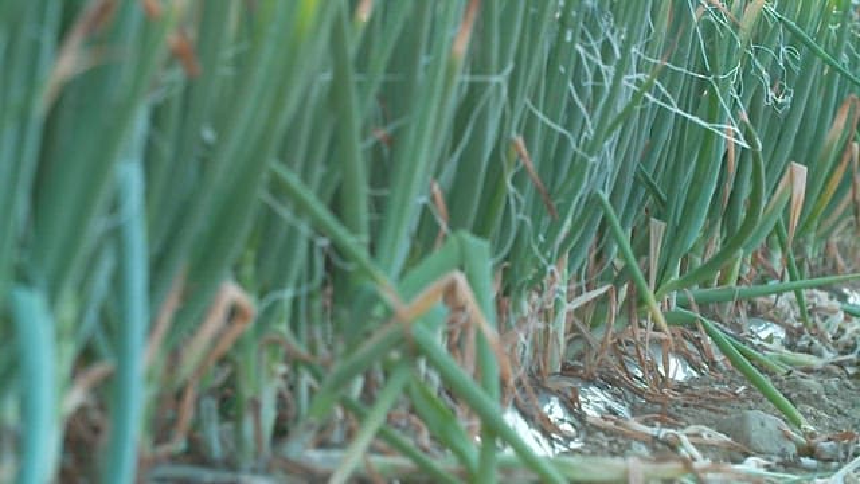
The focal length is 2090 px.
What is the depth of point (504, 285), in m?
1.027
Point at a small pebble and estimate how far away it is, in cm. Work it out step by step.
Position in the image: (759, 433)
Edges: (722, 420), (796, 448)
Size in pixels = sqrt((796 - 722)^2 + (448 - 420)^2) = 79 px
Actual size ≈ 4.2 cm
Depth = focal length * actual size / size in pixels = 2090 * 4.2 / 79 = 111.1 cm
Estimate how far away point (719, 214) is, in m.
1.273
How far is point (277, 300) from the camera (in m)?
0.846
